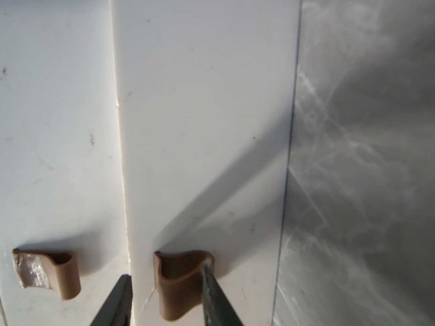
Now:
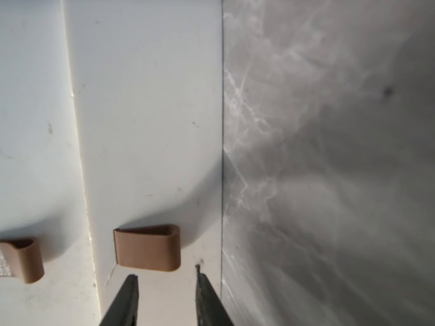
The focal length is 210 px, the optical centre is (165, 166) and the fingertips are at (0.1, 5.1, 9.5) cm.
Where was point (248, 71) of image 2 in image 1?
[344, 79]
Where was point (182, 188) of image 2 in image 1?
[234, 212]
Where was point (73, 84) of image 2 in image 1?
[118, 92]
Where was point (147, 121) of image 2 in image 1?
[196, 135]
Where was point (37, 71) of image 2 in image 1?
[77, 78]
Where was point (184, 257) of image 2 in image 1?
[226, 286]
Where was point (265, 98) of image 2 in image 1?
[376, 119]
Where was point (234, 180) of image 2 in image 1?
[304, 211]
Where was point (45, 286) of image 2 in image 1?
[80, 300]
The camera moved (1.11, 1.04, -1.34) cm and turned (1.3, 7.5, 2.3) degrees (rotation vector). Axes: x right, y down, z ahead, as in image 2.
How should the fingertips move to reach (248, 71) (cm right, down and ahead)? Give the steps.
In image 1: (344, 79)
Lens distortion: small
Corrected for the turn = (344, 79) rotated by (-1.3, -7.5, -2.3) degrees = (297, 86)
Shift in x = 297 - 248 = 49 px
Pixels from centre = 297 - 165 = 132 px
Depth = (focal length * move right - pixels from centre * move ahead) / shift = (210 * 1.11 - 132 * (-1.34)) / 49 = (233.1 - (-176.88)) / 49 = 409.98 / 49 = 8.4 cm
Right of the camera ~ 3.4 cm
Down from the camera ~ -3.5 cm
From the fingertips = (right, down, depth) - fingertips = (3.4, -3.5, 8.4) - (0.1, 5.1, 9.5) = (3.3, -8.6, -1.1) cm
Between the fingers? no
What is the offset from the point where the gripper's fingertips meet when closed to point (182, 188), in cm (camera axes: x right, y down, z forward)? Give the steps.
In image 1: (234, 212)
Lens distortion: small
Corrected for the turn = (234, 212) rotated by (-1.3, -7.5, -2.3) degrees = (207, 213)
Shift in x = 207 - 182 = 25 px
Pixels from centre = 207 - 165 = 42 px
Depth = (focal length * move right - pixels from centre * move ahead) / shift = (210 * 1.11 - 42 * (-1.34)) / 25 = (233.1 - (-56.28)) / 25 = 289.38 / 25 = 11.6 cm
Right of the camera = (x - centre x) * depth / focal length = (182 - 165) * 11.6 / 210 = 0.9 cm
Down from the camera = (y - centre y) * depth / focal length = (188 - 166) * 11.6 / 210 = 1.2 cm
From the fingertips = (right, down, depth) - fingertips = (0.9, 1.2, 11.6) - (0.1, 5.1, 9.5) = (0.8, -3.9, 2.1) cm
Between the fingers? no
